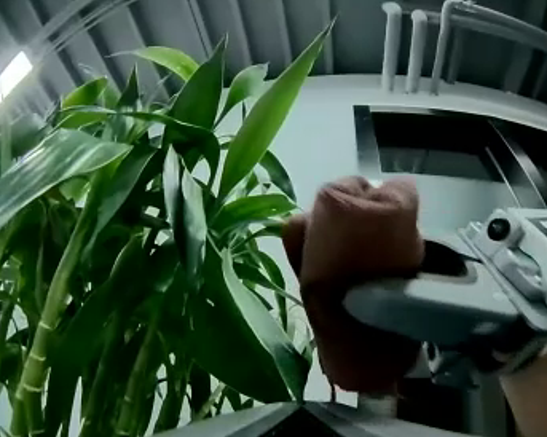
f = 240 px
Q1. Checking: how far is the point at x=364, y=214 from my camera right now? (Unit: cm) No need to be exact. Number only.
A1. 9

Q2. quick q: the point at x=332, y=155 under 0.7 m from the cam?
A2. No

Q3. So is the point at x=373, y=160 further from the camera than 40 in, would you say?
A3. No

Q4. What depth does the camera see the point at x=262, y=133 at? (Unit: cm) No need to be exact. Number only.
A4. 27

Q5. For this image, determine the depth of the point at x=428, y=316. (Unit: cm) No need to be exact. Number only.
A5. 10

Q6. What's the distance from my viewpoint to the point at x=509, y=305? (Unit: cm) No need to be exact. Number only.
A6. 9

